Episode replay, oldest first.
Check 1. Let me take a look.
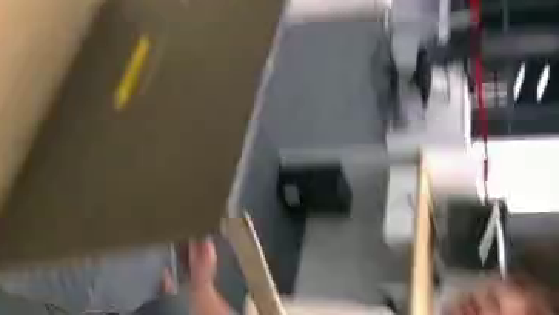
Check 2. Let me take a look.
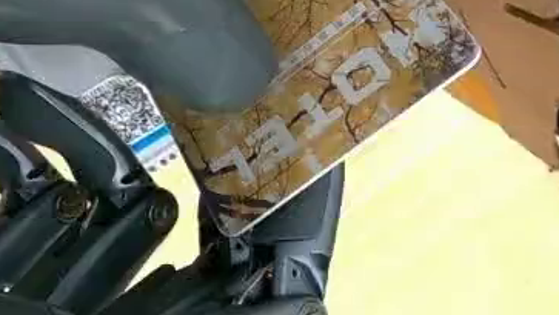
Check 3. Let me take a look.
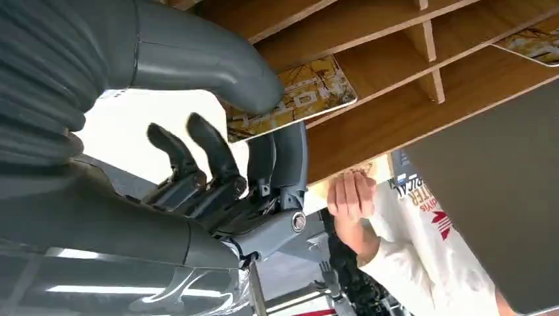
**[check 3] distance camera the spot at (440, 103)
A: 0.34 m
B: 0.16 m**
B

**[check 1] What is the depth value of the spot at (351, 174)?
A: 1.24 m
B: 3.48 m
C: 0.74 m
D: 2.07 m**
B

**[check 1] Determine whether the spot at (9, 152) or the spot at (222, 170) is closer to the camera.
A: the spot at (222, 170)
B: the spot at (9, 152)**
A

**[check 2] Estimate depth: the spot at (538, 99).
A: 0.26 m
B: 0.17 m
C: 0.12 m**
B

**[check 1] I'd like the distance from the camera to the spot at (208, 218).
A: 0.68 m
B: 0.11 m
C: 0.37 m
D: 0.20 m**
C

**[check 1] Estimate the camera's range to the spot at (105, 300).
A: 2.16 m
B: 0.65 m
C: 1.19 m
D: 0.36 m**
B

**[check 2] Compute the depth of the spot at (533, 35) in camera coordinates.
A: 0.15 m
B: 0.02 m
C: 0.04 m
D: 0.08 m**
A

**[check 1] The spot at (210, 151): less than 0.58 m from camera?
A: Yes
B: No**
A

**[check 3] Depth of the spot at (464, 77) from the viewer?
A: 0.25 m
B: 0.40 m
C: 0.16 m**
C

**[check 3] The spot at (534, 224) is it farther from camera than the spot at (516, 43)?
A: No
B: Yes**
B

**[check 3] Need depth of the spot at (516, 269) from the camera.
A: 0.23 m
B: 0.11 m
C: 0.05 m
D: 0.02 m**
A

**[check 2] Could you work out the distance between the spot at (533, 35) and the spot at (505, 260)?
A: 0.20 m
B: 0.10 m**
A

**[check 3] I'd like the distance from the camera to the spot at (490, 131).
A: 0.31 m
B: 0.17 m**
A

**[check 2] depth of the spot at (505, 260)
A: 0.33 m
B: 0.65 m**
A

